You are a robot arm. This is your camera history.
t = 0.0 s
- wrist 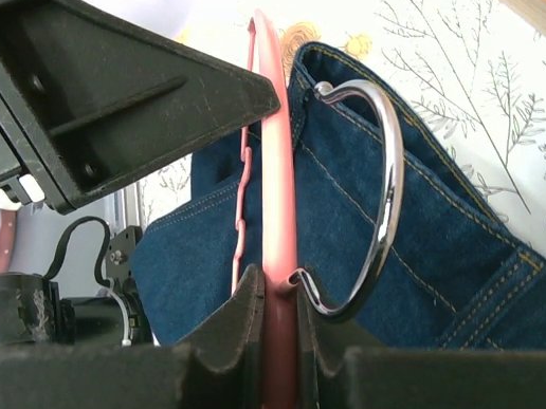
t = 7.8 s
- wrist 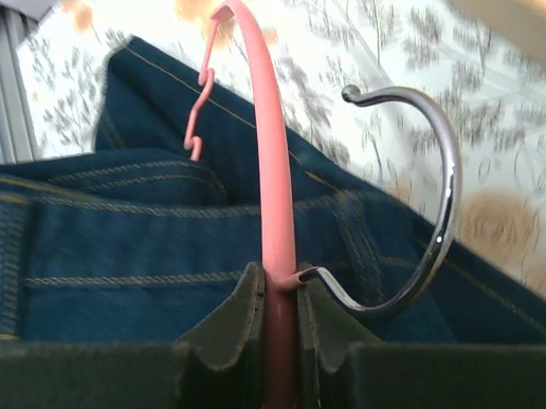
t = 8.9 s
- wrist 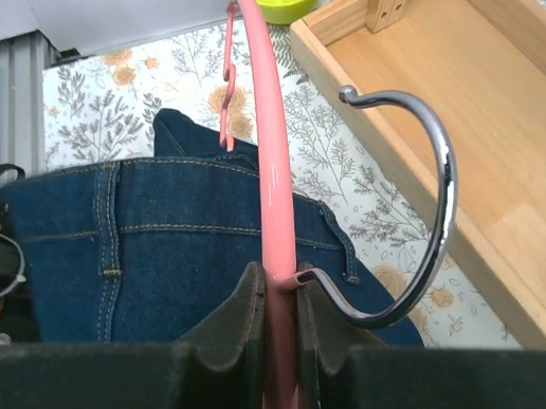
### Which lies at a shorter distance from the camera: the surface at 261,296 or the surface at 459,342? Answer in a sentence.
The surface at 261,296 is nearer.

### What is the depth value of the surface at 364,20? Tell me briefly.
502mm, roughly.

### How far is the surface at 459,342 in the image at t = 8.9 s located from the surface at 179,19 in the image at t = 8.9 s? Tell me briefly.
Around 533mm.

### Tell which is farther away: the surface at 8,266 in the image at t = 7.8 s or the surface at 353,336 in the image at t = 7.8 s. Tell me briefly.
the surface at 8,266 in the image at t = 7.8 s

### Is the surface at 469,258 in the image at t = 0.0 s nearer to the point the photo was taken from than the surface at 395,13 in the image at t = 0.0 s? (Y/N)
Y.

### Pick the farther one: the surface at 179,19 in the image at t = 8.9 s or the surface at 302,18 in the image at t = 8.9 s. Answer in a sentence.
The surface at 179,19 in the image at t = 8.9 s sits farther back.

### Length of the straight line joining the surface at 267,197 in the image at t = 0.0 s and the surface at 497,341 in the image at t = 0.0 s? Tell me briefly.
104mm or so.

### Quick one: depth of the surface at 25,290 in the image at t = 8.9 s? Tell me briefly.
Approximately 436mm.

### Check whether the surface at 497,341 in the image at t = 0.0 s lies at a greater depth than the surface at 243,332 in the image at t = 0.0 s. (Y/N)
Y.

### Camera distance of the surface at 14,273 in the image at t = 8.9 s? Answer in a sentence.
It's roughly 425mm from the lens.

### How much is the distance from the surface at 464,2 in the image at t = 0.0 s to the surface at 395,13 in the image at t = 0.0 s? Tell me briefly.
Estimated: 42mm.

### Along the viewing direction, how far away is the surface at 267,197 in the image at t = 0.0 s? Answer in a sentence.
I'd estimate 147mm.

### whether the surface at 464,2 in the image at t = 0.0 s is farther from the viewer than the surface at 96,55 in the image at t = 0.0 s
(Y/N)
Y.

